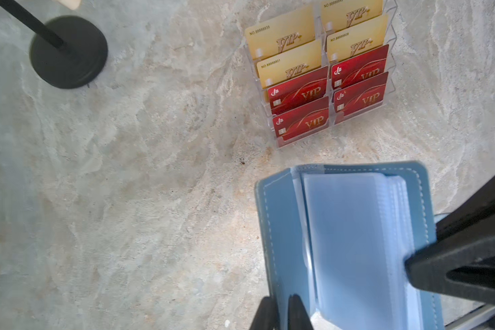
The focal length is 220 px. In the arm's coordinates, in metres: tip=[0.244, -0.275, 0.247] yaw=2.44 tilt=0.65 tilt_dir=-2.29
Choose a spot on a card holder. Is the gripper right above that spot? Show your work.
Card holder: pixel (280, 236)
Going straight down, the gripper lands at: (274, 247)
Gap right in the image ≈ 0.002 m
Gap up in the image ≈ 0.028 m
Image right, in the arm's axes = (cos(yaw), sin(yaw)) = (cos(2.44), sin(2.44)) = (-0.764, 0.645)
Image up, in the arm's axes = (-sin(yaw), cos(yaw)) = (-0.645, -0.764)
Move = gap right × image right + gap up × image up = 0.002 × (-0.764, 0.645) + 0.028 × (-0.645, -0.764) = (-0.020, -0.020) m
New position = tip + move = (0.244, -0.275) + (-0.020, -0.020) = (0.224, -0.295) m
Distance to move = √((-0.020)² + (-0.020)²) = 0.028 m
Lined up (within 0.02 m)? 0.028 ≥ 0.02, so no
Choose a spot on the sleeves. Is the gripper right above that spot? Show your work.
Sleeves: pixel (349, 242)
Going straight down, the gripper lands at: (274, 247)
Gap right in the image ≈ 0.037 m
Gap up in the image ≈ 0.024 m
Image right, in the arm's axes = (cos(yaw), sin(yaw)) = (cos(2.44), sin(2.44)) = (-0.764, 0.645)
Image up, in the arm's axes = (-sin(yaw), cos(yaw)) = (-0.645, -0.764)
Move = gap right × image right + gap up × image up = 0.037 × (-0.764, 0.645) + 0.024 × (-0.645, -0.764) = (-0.044, 0.006) m
New position = tip + move = (0.244, -0.275) + (-0.044, 0.006) = (0.200, -0.269) m
Distance to move = √((-0.044)² + 0.006²) = 0.044 m
Lined up (within 0.02 m)? 0.044 ≥ 0.02, so no
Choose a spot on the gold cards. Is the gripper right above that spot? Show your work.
Gold cards: pixel (283, 34)
Going straight down, the gripper lands at: (274, 247)
Gap right in the image ≈ 0.010 m
Gap up in the image ≈ 0.247 m
Image right, in the arm's axes = (cos(yaw), sin(yaw)) = (cos(2.44), sin(2.44)) = (-0.764, 0.645)
Image up, in the arm's axes = (-sin(yaw), cos(yaw)) = (-0.645, -0.764)
Move = gap right × image right + gap up × image up = 0.010 × (-0.764, 0.645) + 0.247 × (-0.645, -0.764) = (-0.167, -0.182) m
New position = tip + move = (0.244, -0.275) + (-0.167, -0.182) = (0.077, -0.457) m
Distance to move = √((-0.167)² + (-0.182)²) = 0.247 m
Lined up (within 0.02 m)? 0.247 ≥ 0.02, so no
